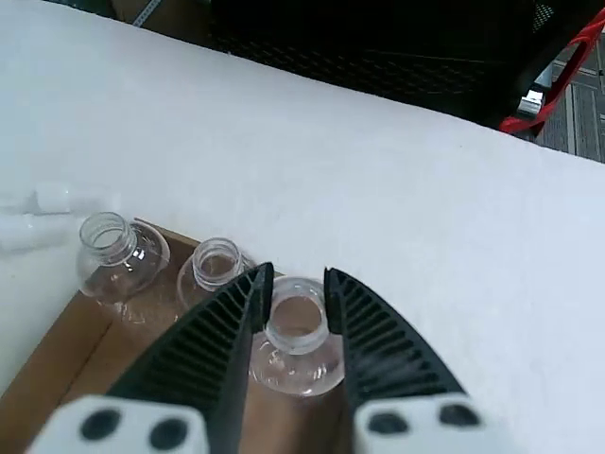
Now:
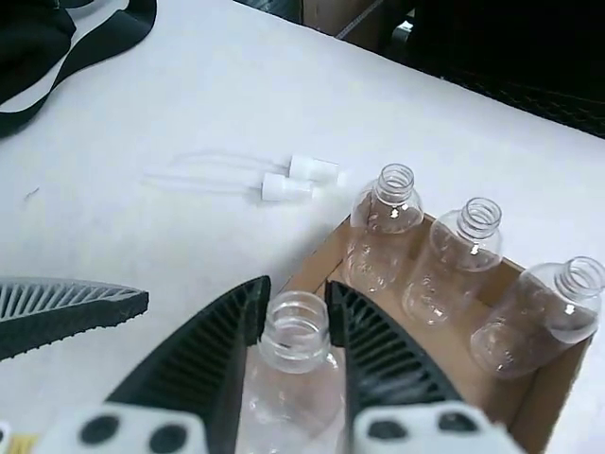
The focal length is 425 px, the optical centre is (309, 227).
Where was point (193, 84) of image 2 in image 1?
out of view
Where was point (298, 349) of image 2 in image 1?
moved
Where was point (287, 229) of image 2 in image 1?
[46, 282]
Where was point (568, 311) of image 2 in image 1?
hidden
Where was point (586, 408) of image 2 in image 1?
hidden
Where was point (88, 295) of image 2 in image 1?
out of view
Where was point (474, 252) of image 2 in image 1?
hidden
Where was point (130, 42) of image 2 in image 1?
out of view
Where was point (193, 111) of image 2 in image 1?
out of view
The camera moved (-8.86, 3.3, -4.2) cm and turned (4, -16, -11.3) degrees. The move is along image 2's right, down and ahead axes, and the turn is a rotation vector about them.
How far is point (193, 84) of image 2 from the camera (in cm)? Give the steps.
Match in image 1: out of view, so can't triangulate
Estimated depth ≈ 51.4 cm
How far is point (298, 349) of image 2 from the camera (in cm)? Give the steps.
Match in image 1: it moved, so can't triangulate
Estimated depth ≈ 14.1 cm
